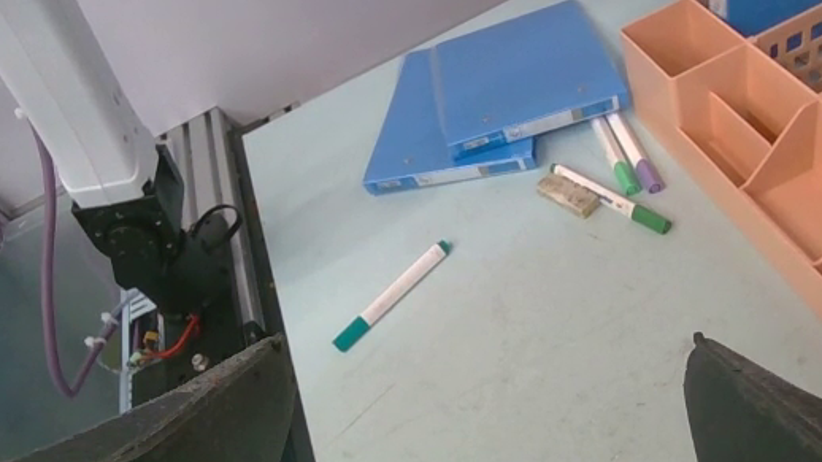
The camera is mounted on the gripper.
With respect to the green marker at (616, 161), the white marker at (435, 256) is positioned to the left in the frame.
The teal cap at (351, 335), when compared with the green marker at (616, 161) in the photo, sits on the left.
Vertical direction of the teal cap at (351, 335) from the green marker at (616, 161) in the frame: down
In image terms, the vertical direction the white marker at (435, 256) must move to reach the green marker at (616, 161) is up.
